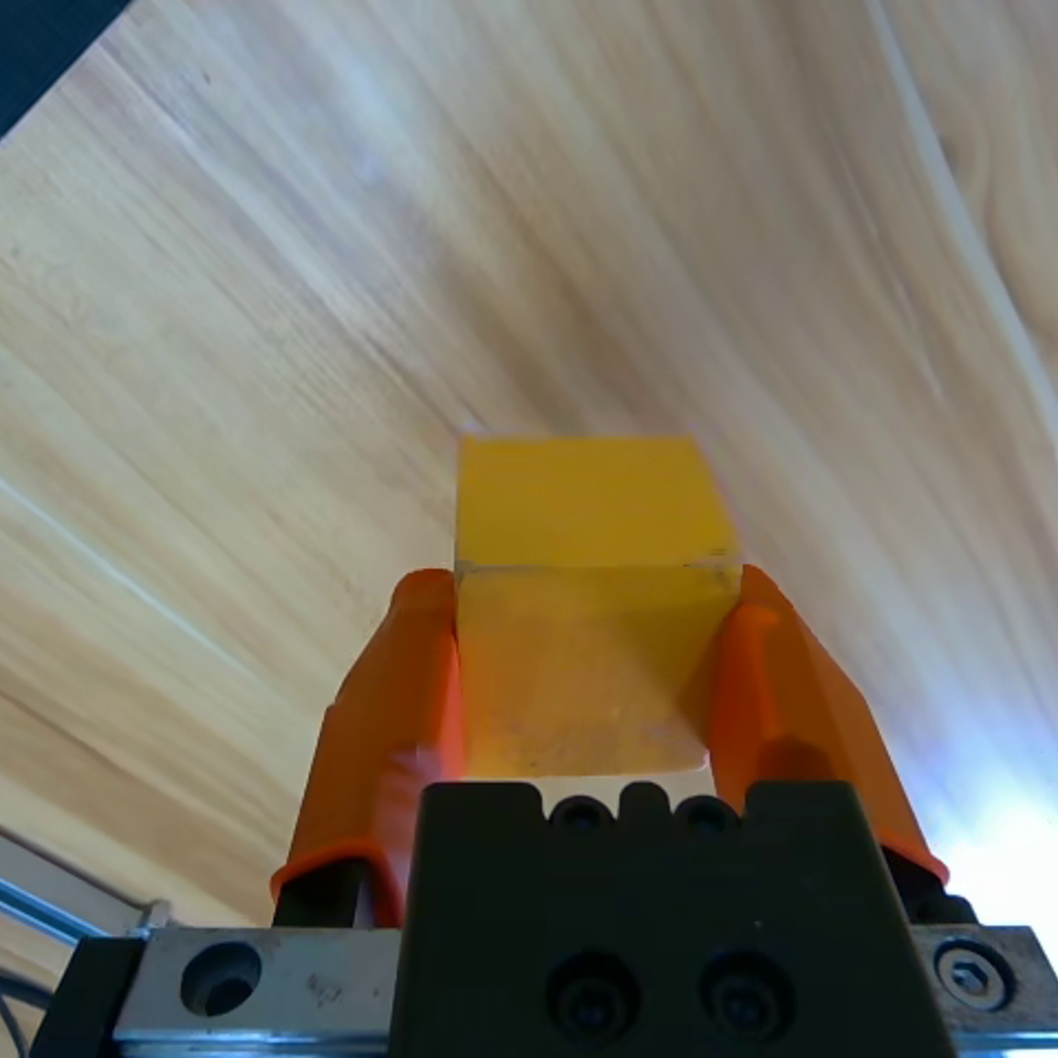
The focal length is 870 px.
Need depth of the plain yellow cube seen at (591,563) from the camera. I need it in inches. approximately 4.8 inches
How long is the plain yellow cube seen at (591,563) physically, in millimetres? approximately 56 millimetres
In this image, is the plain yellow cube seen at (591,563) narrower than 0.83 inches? no
